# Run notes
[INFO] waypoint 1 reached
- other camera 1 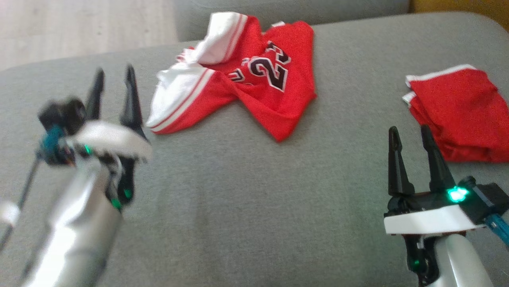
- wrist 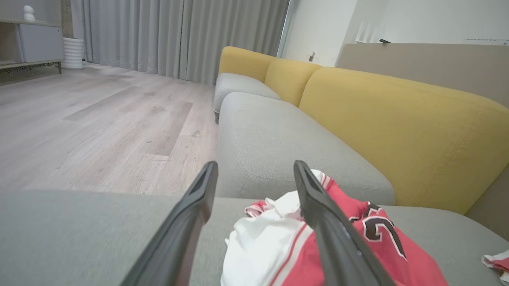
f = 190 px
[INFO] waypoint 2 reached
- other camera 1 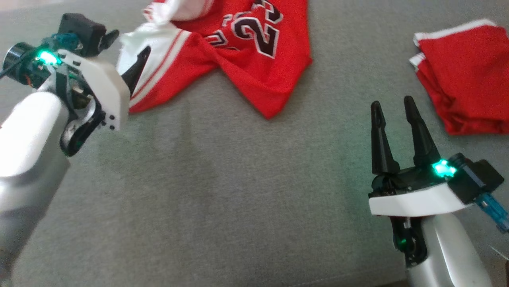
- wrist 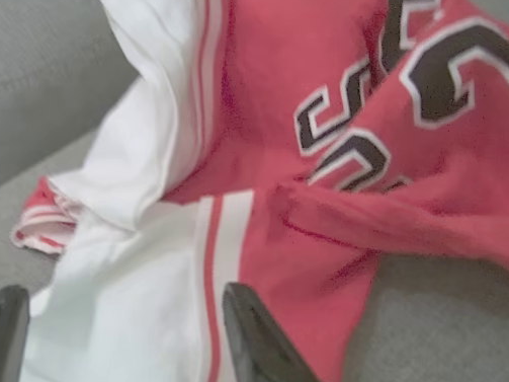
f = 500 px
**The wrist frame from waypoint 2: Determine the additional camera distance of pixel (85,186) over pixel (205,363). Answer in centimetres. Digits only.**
2.7

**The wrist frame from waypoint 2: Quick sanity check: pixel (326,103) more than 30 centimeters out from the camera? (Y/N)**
N

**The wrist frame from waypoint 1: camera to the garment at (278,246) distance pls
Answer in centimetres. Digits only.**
22.2

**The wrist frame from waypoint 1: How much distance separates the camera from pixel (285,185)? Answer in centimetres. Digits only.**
51.4

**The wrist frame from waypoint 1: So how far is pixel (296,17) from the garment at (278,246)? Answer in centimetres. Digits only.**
318.3

